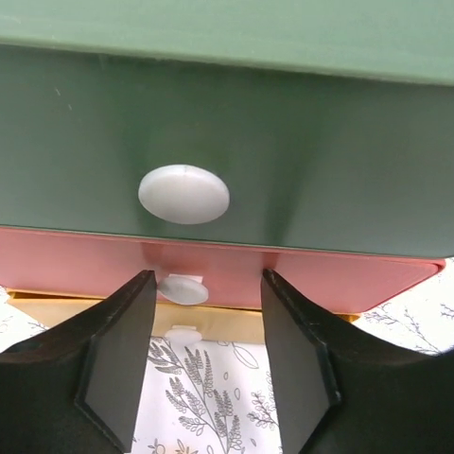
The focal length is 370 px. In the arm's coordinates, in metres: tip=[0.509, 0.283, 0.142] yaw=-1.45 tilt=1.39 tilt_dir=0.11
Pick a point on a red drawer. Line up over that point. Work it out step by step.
Red drawer: pixel (26, 260)
Where the gripper would land: (207, 278)
Gap right in the image ≈ -0.072 m
Gap up in the image ≈ 0.006 m
Image right, in the arm's axes = (cos(yaw), sin(yaw)) = (cos(-1.45), sin(-1.45)) = (0.121, -0.993)
Image up, in the arm's axes = (-sin(yaw), cos(yaw)) = (0.993, 0.121)
Move = gap right × image right + gap up × image up = -0.072 × (0.121, -0.993) + 0.006 × (0.993, 0.121) = (-0.003, 0.072) m
Goal = tip + move = (0.509, 0.283) + (-0.003, 0.072) = (0.506, 0.355) m
Distance to move = √((-0.003)² + 0.072²) = 0.072 m
Lined up to begin with (within 0.02 m)? 0.072 ≥ 0.02, so no
